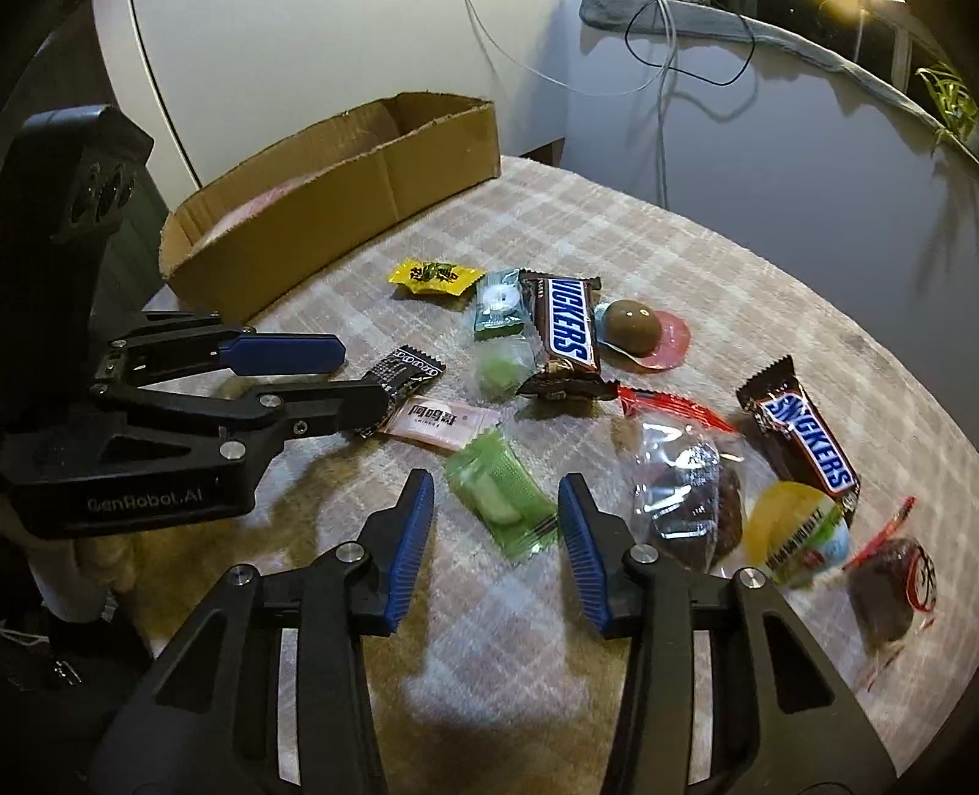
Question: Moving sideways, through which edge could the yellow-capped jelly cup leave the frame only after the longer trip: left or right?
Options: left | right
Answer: left

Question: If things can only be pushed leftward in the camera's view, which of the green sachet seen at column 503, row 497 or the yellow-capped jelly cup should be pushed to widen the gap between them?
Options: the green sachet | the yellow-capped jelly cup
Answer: the green sachet

